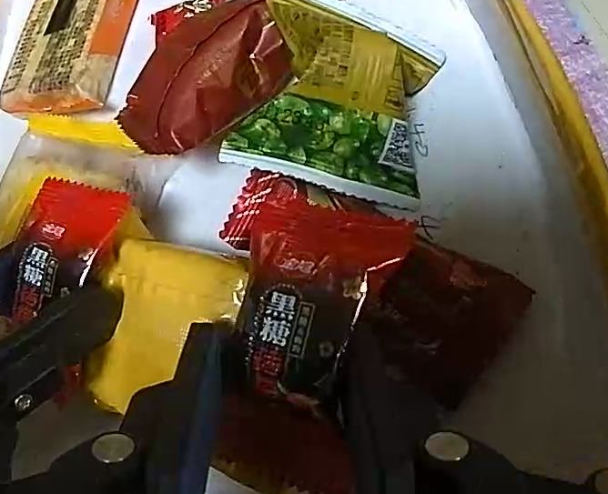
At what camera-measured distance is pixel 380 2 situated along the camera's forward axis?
173 mm

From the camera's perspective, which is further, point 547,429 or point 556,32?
point 556,32

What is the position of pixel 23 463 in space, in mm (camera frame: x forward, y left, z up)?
(177, 102, -82)

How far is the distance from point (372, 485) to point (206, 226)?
0.365 ft

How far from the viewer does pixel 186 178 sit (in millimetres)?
181

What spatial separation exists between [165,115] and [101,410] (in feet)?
0.320

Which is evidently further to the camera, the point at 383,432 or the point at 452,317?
the point at 452,317

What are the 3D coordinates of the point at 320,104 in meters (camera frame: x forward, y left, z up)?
(0.133, -0.004, 0.035)

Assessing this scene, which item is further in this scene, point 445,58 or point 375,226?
point 445,58

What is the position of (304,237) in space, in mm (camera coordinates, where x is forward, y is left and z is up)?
(125, 0, 2)

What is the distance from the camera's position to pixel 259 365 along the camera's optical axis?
0.114 meters

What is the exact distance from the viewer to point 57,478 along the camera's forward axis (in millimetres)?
71

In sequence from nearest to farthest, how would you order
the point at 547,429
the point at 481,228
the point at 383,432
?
the point at 383,432 < the point at 547,429 < the point at 481,228

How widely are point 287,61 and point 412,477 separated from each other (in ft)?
0.412

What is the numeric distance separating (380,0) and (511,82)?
5.8 cm

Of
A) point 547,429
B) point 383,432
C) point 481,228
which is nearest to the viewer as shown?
point 383,432

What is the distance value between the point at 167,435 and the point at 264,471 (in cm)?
4.3

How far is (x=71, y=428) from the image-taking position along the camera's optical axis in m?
0.173

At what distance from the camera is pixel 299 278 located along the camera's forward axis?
0.119 meters

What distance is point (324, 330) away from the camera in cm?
11.2

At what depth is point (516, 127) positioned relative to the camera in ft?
0.470

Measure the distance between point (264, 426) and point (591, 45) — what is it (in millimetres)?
148

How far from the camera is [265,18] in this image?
157 mm
